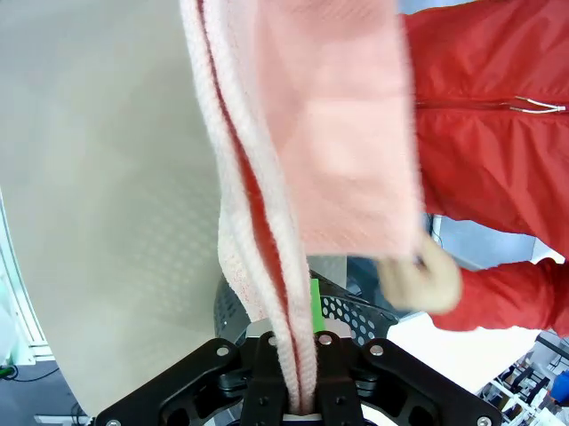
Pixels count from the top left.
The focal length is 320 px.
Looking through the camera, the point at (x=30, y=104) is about 35.2cm away.
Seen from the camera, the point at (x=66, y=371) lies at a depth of 46.9cm.
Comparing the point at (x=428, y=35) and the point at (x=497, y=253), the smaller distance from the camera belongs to the point at (x=428, y=35).
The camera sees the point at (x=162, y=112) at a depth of 43.4cm.
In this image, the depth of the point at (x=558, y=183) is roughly 25.7cm.
